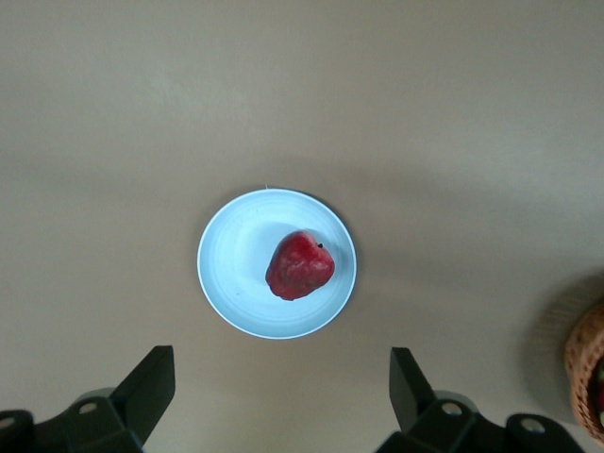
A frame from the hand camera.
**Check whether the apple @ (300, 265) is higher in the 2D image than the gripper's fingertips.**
yes

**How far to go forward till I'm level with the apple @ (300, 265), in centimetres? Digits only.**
22.1

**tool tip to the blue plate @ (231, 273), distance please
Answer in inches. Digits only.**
13.0

